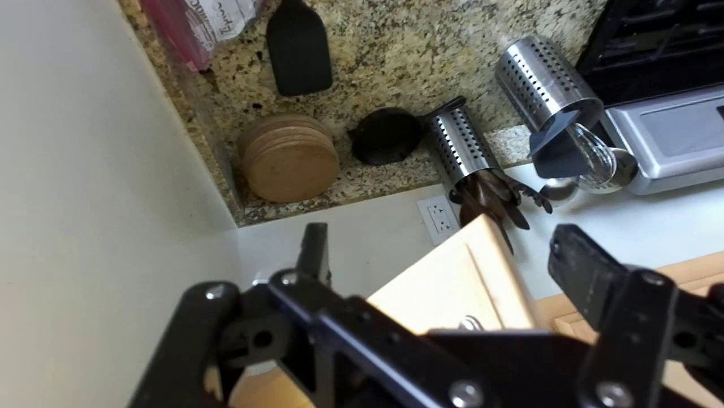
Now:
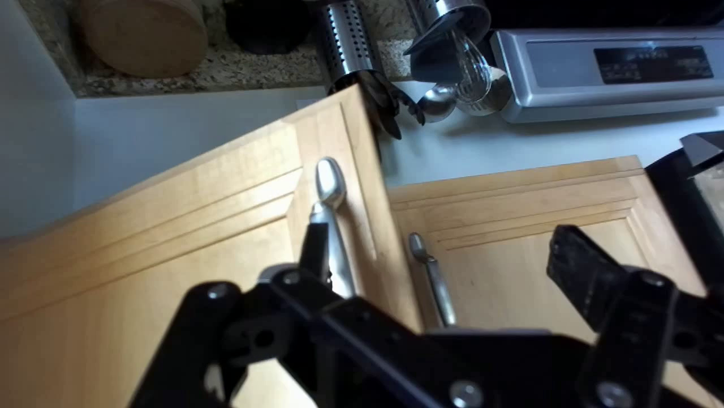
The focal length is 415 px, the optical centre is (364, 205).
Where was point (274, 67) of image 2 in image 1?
[392, 174]
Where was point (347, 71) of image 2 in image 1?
[466, 173]
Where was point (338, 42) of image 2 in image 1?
[452, 147]
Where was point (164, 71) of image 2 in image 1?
[304, 194]
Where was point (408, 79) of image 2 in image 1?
[519, 164]
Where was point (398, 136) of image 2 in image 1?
[526, 227]
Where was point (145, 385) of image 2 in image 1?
on the gripper
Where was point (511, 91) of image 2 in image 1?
[636, 166]
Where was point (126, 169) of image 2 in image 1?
hidden
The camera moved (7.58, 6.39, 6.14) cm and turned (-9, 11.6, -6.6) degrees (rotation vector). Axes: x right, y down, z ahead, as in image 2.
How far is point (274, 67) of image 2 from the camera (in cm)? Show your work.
Match in image 1: (392, 174)
Lens distortion: small
Corrected for the turn = (392, 174) rotated by (9, -11.6, 6.6) degrees = (315, 105)
Disparity in x = 315 - 274 = 41 px
Pixels from centre = 315 - 364 = -49 px
Depth = (focal length * move right - pixels from centre * move ahead) / disparity = (415 * 7.58 - (-49) * 6.14) / 41 = (3145.7 - (-300.86)) / 41 = 3446.56 / 41 = 84.1 cm
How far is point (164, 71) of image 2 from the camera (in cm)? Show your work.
Match in image 1: (304, 194)
Lens distortion: small
Corrected for the turn = (304, 194) rotated by (9, -11.6, 6.6) degrees = (218, 113)
Disparity in x = 218 - 164 = 54 px
Pixels from centre = 218 - 364 = -146 px
Depth = (focal length * move right - pixels from centre * move ahead) / disparity = (415 * 7.58 - (-146) * 6.14) / 54 = (3145.7 - (-896.44)) / 54 = 4042.14 / 54 = 74.9 cm
